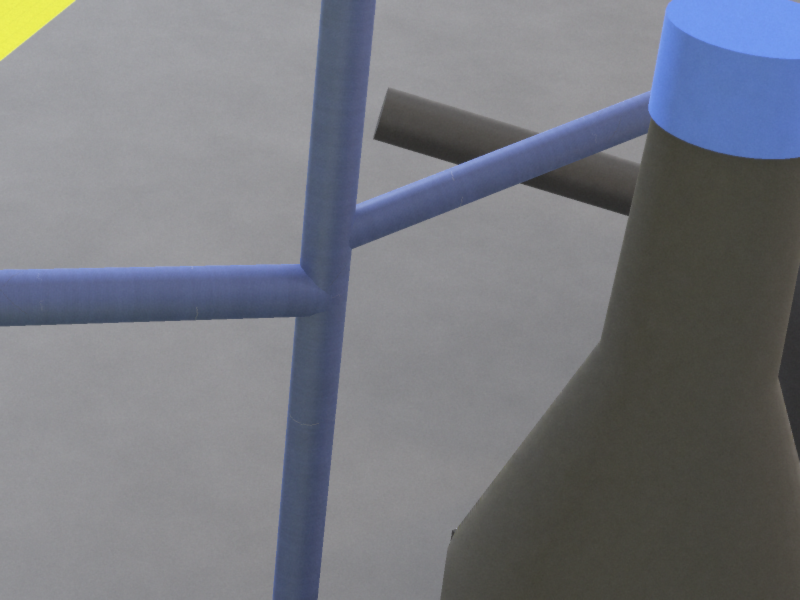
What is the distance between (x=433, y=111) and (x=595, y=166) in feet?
0.223

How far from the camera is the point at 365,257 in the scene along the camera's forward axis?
0.847 meters

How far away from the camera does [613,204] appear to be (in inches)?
27.94

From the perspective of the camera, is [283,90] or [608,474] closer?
[608,474]

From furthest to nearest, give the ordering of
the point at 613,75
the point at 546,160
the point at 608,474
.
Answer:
the point at 613,75 > the point at 546,160 > the point at 608,474

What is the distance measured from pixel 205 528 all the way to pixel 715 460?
0.372 metres

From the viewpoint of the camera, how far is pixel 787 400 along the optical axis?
715 mm

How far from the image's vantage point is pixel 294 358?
410 mm

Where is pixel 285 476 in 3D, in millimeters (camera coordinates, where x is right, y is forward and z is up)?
(-27, 425, -42)

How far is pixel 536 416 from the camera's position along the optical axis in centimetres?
73.9

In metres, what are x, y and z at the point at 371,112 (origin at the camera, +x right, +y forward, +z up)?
(-0.016, 0.999, 0.105)

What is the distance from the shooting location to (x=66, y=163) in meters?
0.903

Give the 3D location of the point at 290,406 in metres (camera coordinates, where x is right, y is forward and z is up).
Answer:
(-0.026, 0.416, -0.025)

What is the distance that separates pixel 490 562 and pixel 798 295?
1.317 ft

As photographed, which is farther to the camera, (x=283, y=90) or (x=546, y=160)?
(x=283, y=90)

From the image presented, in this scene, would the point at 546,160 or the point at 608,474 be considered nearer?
the point at 608,474

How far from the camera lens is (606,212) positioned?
3.006 feet

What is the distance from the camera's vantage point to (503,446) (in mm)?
717

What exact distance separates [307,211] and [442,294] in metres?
0.434

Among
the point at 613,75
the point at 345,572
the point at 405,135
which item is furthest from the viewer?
the point at 613,75

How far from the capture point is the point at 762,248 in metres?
0.291

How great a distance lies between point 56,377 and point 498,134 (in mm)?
206

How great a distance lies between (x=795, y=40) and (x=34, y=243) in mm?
593
